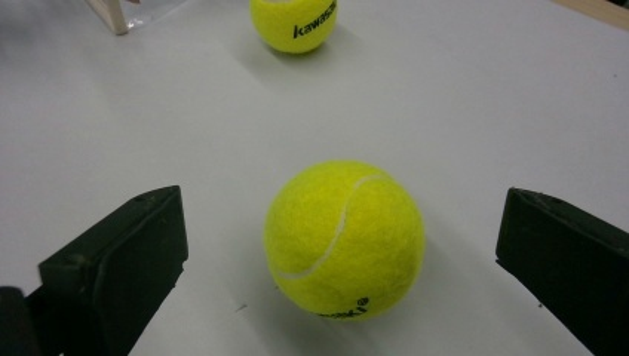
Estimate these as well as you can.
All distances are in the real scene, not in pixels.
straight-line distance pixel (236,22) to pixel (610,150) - 11.9 in
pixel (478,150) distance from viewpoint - 8.2 in
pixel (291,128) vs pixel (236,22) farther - Pixel (236,22)
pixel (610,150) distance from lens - 8.2 in
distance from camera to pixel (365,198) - 4.5 in
